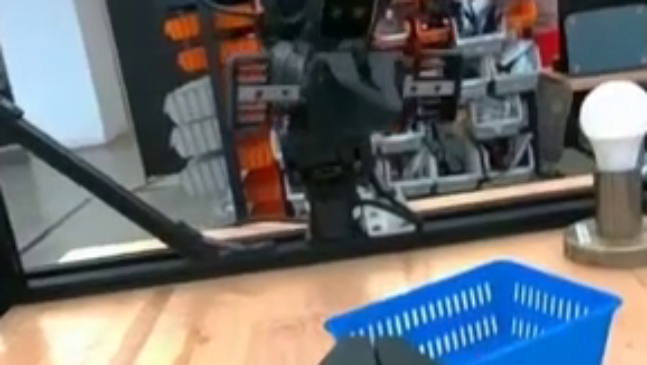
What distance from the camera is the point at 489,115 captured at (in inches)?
86.44

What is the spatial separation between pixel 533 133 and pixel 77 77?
3320mm

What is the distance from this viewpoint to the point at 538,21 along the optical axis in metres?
2.218

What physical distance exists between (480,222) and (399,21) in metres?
1.534

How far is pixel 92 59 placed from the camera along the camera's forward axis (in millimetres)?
4667

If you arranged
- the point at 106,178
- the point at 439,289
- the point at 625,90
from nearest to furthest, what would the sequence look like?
the point at 439,289 < the point at 625,90 < the point at 106,178

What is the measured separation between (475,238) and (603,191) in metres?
0.142

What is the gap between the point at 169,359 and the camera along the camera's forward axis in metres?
0.575

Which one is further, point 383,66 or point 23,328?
point 23,328

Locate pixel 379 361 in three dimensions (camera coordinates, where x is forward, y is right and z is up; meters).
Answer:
(0.092, 0.007, -0.023)

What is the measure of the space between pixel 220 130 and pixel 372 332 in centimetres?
221.4

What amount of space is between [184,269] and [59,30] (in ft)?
14.148

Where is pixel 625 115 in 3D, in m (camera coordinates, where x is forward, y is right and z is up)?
(0.615, 0.250, 0.055)

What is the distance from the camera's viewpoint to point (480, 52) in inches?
84.57

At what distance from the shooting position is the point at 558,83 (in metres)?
2.152

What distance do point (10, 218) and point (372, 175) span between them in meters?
0.383

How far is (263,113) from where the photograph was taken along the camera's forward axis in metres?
0.541

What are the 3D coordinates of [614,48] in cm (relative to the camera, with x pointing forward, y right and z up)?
(211.1, 82.0, 37.5)

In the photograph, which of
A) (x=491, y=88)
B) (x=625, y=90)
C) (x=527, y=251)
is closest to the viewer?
(x=625, y=90)

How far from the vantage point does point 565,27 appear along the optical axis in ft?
6.976

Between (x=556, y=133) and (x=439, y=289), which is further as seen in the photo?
(x=556, y=133)

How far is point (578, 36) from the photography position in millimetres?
2119

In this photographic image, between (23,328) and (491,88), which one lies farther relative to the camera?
(491,88)
